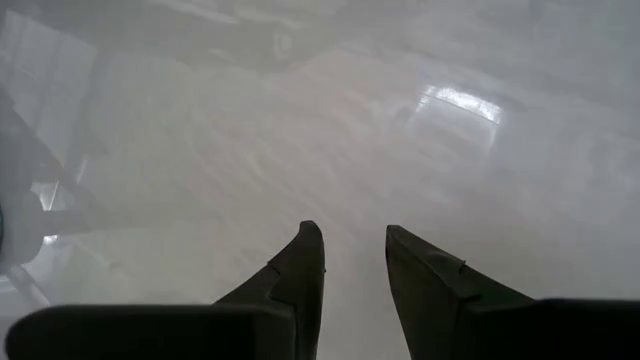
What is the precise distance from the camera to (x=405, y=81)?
16.5cm

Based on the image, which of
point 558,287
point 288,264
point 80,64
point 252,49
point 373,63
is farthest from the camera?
point 80,64

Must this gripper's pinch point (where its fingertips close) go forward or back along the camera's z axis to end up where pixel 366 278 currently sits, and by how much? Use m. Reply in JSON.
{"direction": "forward", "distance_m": 0.060}

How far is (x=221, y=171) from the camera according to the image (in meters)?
0.211

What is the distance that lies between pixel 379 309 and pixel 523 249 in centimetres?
7.4

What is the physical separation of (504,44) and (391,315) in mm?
141

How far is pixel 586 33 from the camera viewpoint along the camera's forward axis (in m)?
0.135

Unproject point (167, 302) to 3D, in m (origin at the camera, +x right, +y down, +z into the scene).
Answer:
(-0.110, 0.085, 0.226)

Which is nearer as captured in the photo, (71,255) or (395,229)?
(395,229)

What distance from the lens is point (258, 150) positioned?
20.0 cm

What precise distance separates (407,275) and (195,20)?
22.8cm

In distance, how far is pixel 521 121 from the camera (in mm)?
144

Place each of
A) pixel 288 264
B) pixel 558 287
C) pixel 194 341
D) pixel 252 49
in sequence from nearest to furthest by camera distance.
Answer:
pixel 194 341 → pixel 288 264 → pixel 558 287 → pixel 252 49

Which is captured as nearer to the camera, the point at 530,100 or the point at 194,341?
the point at 194,341

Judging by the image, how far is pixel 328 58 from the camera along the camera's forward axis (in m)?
0.183

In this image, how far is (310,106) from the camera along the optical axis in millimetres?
187

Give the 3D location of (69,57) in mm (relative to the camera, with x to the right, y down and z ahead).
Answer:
(-228, -111, 286)

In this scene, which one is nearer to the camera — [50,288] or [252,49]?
[252,49]

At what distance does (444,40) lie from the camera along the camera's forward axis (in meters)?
0.158

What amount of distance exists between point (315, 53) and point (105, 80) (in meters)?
0.192

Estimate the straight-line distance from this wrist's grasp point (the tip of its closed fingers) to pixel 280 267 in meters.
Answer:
0.041

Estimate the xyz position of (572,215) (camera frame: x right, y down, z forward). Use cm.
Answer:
(10.5, 1.4, 13.5)

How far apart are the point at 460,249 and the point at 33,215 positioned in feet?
1.208

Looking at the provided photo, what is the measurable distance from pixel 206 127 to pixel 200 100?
0.020 m

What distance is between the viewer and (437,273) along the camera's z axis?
0.070 m

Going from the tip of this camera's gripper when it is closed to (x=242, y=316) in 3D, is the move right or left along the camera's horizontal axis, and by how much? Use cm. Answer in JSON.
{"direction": "left", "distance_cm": 1.9}

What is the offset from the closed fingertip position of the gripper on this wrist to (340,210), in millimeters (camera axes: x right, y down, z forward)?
(-1, -3, 68)
